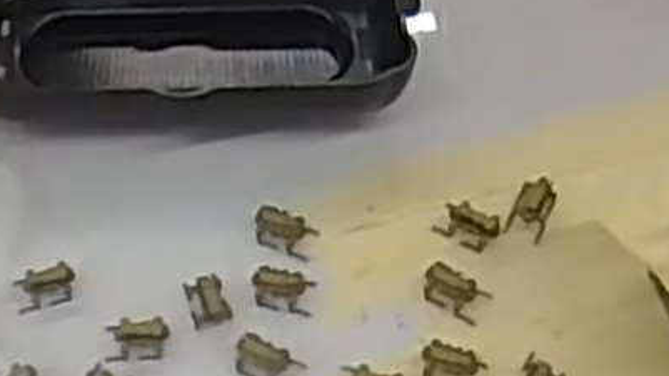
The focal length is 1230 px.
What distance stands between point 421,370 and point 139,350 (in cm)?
6.3

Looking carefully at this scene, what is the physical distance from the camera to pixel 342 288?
0.952 ft

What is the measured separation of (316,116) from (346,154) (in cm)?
1.2

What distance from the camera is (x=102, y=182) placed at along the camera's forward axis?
0.988 ft

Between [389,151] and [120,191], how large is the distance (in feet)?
0.226

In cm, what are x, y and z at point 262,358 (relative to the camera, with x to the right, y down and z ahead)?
(-1.6, 3.8, 27.5)

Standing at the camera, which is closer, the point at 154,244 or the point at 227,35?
the point at 154,244

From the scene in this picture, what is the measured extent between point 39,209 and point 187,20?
0.066m

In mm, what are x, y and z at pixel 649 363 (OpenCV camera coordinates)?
(69, 39, 287)

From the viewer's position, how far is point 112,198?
29.9 centimetres

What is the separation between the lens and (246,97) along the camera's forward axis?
1.017 ft

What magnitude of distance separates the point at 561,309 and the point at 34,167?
0.131 m

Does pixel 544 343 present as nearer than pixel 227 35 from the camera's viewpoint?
Yes

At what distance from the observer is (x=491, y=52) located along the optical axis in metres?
0.335

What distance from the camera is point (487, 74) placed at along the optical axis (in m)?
0.331

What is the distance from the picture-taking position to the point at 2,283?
0.285m

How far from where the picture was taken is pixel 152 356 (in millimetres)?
276

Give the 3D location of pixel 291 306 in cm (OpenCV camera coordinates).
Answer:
(-1.0, 2.7, 28.6)

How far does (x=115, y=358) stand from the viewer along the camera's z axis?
10.87 inches

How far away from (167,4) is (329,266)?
0.086 metres
